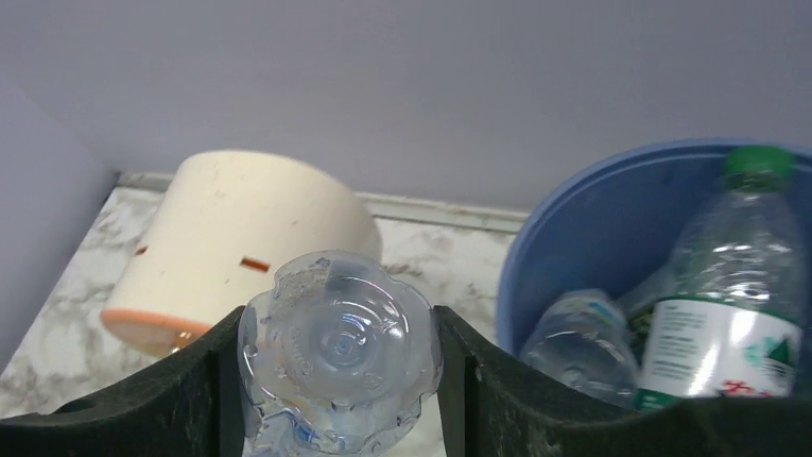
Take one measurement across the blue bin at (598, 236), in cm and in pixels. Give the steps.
Actual size ≈ 18.0 cm
Edge pixels: (498, 301), (741, 139)
Apparent size = √((741 − 498)² + (301 − 139)²) = 292 px
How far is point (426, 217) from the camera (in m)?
0.630
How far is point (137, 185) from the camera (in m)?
0.806
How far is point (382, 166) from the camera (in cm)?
60.5
